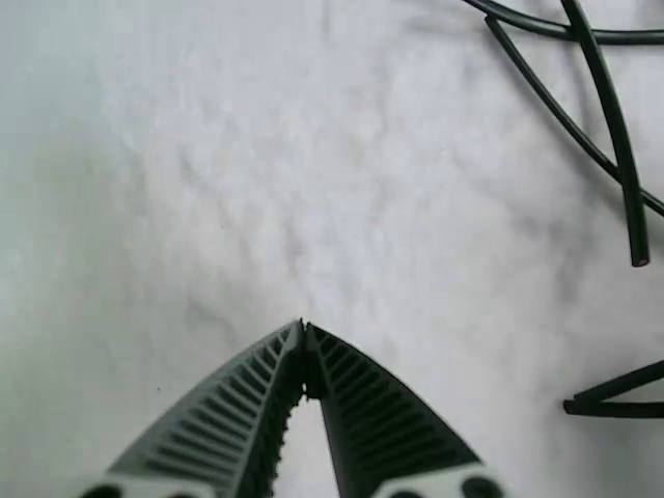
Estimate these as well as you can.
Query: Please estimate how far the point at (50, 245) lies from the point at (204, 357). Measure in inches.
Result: Approximately 3.1 in
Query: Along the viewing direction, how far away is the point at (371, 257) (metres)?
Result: Approximately 0.170 m
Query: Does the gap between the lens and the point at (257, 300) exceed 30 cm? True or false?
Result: False
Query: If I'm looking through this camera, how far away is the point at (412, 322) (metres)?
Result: Approximately 0.166 m
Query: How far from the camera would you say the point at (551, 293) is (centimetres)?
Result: Approximately 16.0 cm
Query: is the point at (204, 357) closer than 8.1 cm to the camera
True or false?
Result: False
